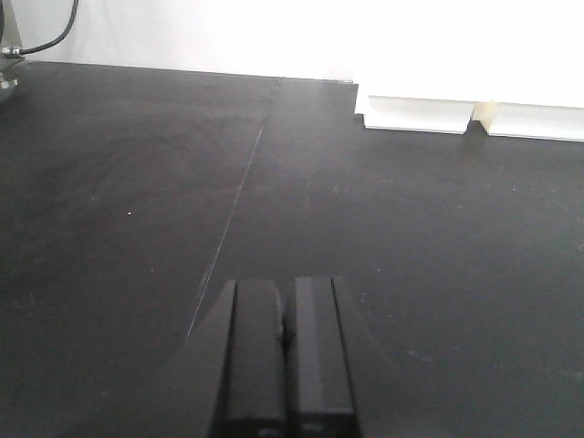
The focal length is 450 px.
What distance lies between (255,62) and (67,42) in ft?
1.104

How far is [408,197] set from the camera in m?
0.456

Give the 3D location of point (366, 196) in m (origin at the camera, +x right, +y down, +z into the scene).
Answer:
(0.084, -0.001, 0.455)

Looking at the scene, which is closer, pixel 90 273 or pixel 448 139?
pixel 90 273

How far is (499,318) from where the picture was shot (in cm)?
32.3

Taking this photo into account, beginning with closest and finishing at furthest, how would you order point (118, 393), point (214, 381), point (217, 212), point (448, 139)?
1. point (214, 381)
2. point (118, 393)
3. point (217, 212)
4. point (448, 139)

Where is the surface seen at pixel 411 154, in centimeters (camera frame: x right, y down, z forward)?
(15.3, -5.2, 53.9)

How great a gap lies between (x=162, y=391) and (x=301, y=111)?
59.6 cm

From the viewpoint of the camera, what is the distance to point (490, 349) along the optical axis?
300 millimetres

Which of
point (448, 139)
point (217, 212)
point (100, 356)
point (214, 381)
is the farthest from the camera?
point (448, 139)

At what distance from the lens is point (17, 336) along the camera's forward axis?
29.6 cm

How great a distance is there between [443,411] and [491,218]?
22.4 cm

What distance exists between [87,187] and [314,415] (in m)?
0.435

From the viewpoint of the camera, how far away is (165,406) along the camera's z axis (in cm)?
6.7

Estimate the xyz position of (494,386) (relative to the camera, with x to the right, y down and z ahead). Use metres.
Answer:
(0.128, 0.115, 0.276)

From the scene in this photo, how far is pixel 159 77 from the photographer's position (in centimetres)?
75.9

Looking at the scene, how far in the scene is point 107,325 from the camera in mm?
305

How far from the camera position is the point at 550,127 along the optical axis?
0.573 m

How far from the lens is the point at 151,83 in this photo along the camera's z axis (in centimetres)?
72.9

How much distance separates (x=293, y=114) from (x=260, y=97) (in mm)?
82

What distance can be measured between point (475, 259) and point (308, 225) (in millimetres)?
142

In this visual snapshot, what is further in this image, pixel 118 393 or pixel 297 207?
pixel 297 207
